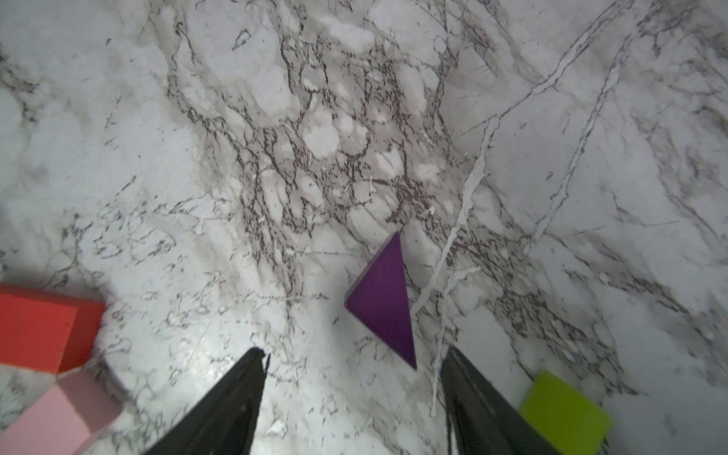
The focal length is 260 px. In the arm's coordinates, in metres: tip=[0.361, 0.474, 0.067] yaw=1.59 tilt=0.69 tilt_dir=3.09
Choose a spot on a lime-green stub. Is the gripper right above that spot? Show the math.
Lime-green stub: at (563, 413)
Where the gripper would land: (353, 342)
Offset right in the picture ~ 0.100 m
Offset up in the picture ~ -0.027 m
Picture right, in the arm's axes = (cos(yaw), sin(yaw)) = (cos(1.59), sin(1.59)) = (-0.019, 1.000)
Picture up, in the arm's axes = (-sin(yaw), cos(yaw)) = (-1.000, -0.019)
Move = offset right * picture right + offset up * picture up = 0.100 * (-0.019, 1.000) + (-0.027) * (-1.000, -0.019) = (0.025, 0.101) m
Goal = tip + move = (0.361, 0.474) + (0.025, 0.101) = (0.386, 0.575) m
Distance to move = sqrt(0.025**2 + 0.101**2) = 0.104 m
Lined up (within 0.02 m)? 0.104 >= 0.02, so no
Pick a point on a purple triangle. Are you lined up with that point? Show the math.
Purple triangle: at (384, 303)
Where the gripper would land: (353, 342)
Offset right in the picture ~ 0.013 m
Offset up in the picture ~ 0.020 m
Picture right, in the arm's axes = (cos(yaw), sin(yaw)) = (cos(1.59), sin(1.59)) = (-0.019, 1.000)
Picture up, in the arm's axes = (-sin(yaw), cos(yaw)) = (-1.000, -0.019)
Move = offset right * picture right + offset up * picture up = 0.013 * (-0.019, 1.000) + 0.020 * (-1.000, -0.019) = (-0.020, 0.013) m
Goal = tip + move = (0.361, 0.474) + (-0.020, 0.013) = (0.341, 0.487) m
Distance to move = sqrt((-0.020)**2 + 0.013**2) = 0.024 m
Lined up (within 0.02 m)? 0.024 >= 0.02, so no
